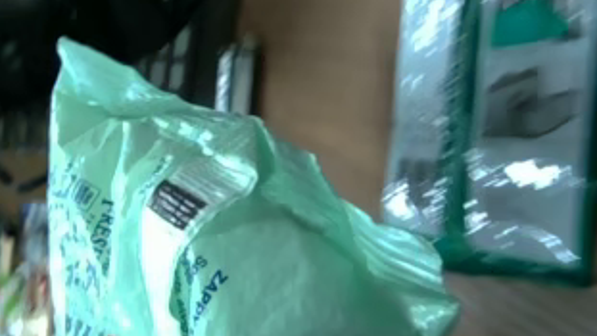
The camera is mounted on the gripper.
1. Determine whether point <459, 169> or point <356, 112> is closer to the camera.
point <459, 169>
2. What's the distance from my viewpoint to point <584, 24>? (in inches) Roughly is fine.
about 12 inches
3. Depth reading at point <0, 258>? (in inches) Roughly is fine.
about 88 inches
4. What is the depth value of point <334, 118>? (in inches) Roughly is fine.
about 19 inches
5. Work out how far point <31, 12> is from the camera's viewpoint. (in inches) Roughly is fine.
about 12 inches
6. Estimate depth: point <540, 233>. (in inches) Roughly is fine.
about 13 inches
